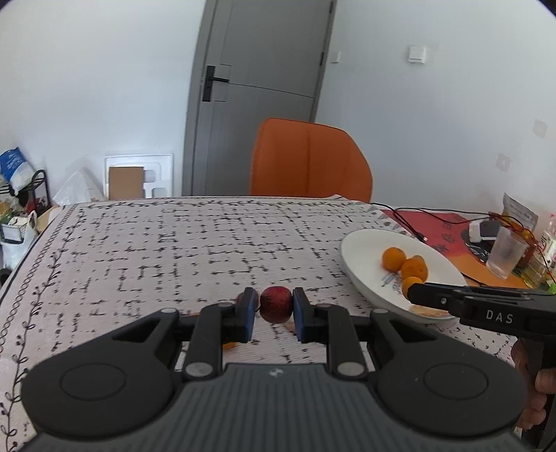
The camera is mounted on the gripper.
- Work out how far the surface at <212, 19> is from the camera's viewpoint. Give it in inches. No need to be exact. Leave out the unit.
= 45
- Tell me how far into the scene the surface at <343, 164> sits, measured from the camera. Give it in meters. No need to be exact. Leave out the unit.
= 0.89
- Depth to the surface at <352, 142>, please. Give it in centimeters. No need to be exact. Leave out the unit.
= 89
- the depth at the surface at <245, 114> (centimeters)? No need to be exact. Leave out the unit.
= 155
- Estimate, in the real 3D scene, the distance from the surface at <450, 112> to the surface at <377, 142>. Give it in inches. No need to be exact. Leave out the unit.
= 18
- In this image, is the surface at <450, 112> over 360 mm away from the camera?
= yes
